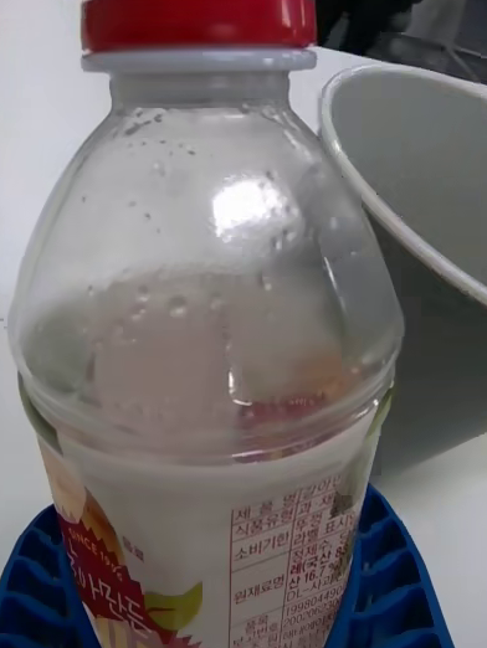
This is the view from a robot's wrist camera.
how far away is point [411, 322] from the camera in this shot
(Unit: cm) Leave out the unit.
=> 19.9
what is distance of point [466, 217] to the camera
(Unit: cm) Leave out the unit.
=> 35.2
What is the depth value of point [337, 61]? (Unit: cm) Leave out the unit.
=> 85.7
Depth reading at point [478, 335]? (Unit: cm) Leave out the unit.
=> 18.8
Tell me if point [352, 15] is nearer to the camera than 100 cm. (Y/N)
=> N.
Between point [367, 19] and point [25, 126], which is at greater depth?
=> point [367, 19]
Estimate the true distance between point [25, 126] and point [478, 335]. (Unit: cm) Leave out the unit.
=> 49.7
